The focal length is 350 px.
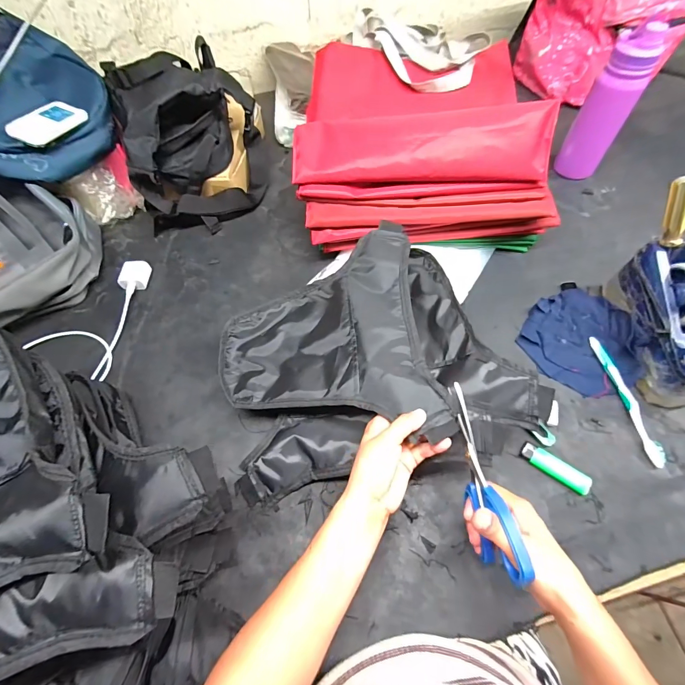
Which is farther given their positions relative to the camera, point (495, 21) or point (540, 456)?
point (495, 21)

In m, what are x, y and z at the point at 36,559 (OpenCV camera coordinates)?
(-0.228, 0.162, 0.257)

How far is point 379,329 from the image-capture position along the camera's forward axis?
0.44 metres

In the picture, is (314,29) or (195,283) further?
(314,29)

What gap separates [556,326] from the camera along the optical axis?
533 mm

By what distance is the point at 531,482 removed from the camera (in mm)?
435

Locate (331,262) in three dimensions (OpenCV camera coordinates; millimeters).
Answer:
(-19, -141, 614)

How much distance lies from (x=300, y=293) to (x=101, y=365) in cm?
33.9

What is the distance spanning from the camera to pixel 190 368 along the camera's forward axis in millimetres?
544

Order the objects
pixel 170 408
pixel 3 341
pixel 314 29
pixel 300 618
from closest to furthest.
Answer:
pixel 300 618 < pixel 3 341 < pixel 170 408 < pixel 314 29

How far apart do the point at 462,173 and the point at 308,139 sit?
9.65 inches

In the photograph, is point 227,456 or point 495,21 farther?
point 495,21

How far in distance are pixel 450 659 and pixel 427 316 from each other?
38.1 centimetres

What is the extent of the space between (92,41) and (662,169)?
1306 mm

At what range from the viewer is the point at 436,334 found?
497mm

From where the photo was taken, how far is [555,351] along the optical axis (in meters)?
0.52

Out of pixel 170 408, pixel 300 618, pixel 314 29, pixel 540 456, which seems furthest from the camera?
pixel 314 29

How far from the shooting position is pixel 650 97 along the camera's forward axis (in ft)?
2.64

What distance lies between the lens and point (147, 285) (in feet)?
2.06

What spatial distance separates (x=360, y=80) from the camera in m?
0.68

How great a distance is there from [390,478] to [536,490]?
22.2 centimetres

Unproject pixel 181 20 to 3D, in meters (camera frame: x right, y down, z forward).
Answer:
(-0.387, -0.776, 0.834)

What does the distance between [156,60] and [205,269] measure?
44.1 cm
